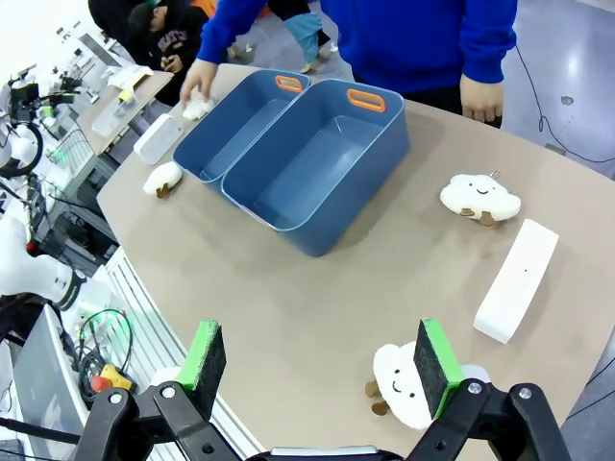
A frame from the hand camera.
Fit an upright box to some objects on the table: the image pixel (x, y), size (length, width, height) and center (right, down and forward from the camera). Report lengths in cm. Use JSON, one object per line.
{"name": "blue plastic storage bin", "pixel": [315, 167], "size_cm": [28.0, 20.9, 9.7], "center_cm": [2.4, -11.6, 55.1]}

